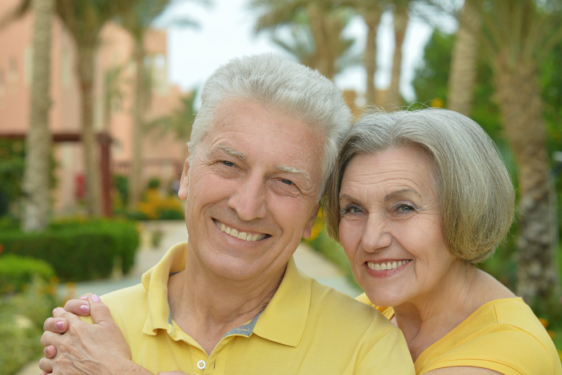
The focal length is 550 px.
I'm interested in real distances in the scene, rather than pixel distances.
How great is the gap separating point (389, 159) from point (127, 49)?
4306cm

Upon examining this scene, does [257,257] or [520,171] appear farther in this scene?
[520,171]

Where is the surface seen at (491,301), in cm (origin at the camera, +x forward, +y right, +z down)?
(205, 79, 42)

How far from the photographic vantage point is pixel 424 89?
26.7m

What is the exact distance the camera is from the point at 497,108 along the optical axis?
885 inches

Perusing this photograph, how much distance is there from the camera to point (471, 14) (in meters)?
6.27

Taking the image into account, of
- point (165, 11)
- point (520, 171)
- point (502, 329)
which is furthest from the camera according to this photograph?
point (165, 11)

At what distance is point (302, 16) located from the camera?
25.8 m

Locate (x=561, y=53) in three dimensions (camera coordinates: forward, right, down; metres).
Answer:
(21.39, 10.92, -5.20)

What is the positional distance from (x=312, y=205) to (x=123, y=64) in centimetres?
3713

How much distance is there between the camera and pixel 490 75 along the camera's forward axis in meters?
24.0

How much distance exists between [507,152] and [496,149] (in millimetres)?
5213

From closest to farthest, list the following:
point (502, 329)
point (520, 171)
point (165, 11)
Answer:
point (502, 329) < point (520, 171) < point (165, 11)

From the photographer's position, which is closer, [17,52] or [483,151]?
[483,151]

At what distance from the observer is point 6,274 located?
766cm

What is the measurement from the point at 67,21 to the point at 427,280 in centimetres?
1533

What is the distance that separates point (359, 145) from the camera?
2080 mm

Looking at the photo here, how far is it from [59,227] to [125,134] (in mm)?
31799

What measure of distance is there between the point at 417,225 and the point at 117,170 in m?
36.4

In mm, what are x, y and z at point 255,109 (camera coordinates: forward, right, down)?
(1854, -84, -261)

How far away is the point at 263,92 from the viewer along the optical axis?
1854 millimetres

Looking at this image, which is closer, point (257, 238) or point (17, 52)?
point (257, 238)

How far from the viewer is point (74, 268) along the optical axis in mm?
10047
